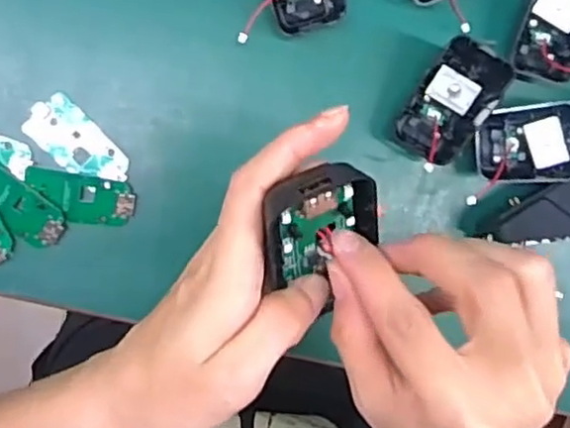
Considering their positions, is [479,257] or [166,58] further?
[166,58]

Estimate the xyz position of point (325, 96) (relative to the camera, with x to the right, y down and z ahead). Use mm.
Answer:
(24, -72, 406)

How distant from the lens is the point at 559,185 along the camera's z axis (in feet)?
1.321

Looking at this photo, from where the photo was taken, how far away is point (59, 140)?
0.379 metres

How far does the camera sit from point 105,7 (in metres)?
0.378

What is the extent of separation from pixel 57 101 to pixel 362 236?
0.216m

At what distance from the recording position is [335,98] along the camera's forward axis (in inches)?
15.99

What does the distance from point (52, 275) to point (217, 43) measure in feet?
0.559

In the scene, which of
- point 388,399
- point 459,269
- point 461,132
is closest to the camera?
point 459,269

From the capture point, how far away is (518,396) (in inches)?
8.82

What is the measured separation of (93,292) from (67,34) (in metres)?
0.152

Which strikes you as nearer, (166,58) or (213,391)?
(213,391)

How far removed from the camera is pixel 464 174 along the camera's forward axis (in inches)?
16.71

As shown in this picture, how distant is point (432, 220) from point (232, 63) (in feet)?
0.524

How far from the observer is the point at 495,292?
21.8 centimetres

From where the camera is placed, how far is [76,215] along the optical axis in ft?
1.258

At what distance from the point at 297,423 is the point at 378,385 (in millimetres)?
147

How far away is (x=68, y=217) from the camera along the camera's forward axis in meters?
0.381

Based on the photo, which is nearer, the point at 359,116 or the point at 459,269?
the point at 459,269

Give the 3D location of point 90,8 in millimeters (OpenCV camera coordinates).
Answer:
(-112, -118, 376)

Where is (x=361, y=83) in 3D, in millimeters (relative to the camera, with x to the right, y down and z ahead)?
(46, -79, 405)

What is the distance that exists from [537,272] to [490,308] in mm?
22

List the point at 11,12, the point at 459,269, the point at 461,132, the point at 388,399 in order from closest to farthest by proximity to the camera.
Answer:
the point at 459,269, the point at 388,399, the point at 11,12, the point at 461,132
